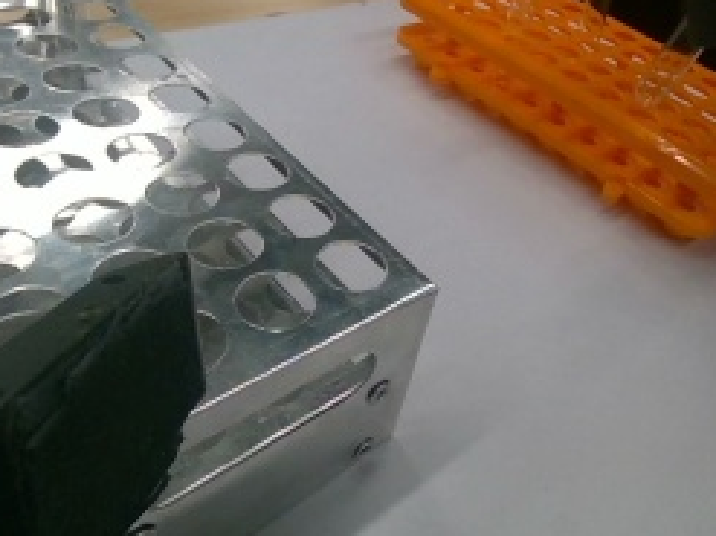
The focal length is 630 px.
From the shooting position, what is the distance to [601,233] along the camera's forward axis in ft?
1.023

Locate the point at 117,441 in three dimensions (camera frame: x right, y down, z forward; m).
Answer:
(-0.026, 0.019, 0.073)

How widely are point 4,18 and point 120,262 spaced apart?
0.133 metres

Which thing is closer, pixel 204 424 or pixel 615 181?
pixel 204 424

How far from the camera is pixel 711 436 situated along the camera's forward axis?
0.226 meters

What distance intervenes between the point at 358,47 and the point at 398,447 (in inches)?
11.89

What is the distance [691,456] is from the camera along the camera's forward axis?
0.717 feet

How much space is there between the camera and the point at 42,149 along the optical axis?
0.186 metres

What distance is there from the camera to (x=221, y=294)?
6.08 inches

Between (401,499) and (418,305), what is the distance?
7.1 centimetres

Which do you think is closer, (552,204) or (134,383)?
(134,383)

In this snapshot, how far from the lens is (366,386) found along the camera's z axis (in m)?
0.175

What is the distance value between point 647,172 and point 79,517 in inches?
12.69

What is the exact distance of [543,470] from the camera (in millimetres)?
210

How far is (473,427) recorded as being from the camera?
22.0 centimetres

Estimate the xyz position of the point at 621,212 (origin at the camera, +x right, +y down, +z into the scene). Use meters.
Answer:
(0.145, -0.030, 0.328)

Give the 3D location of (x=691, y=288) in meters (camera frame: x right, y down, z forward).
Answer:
(0.164, 0.010, 0.289)

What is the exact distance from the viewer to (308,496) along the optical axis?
0.642 feet

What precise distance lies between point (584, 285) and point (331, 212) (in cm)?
15.1

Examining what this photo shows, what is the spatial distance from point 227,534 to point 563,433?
11.9 cm

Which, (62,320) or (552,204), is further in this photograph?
(552,204)

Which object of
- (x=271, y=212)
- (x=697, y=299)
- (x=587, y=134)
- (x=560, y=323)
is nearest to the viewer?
(x=271, y=212)

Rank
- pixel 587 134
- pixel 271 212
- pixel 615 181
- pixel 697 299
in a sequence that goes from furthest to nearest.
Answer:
pixel 587 134 > pixel 615 181 > pixel 697 299 > pixel 271 212
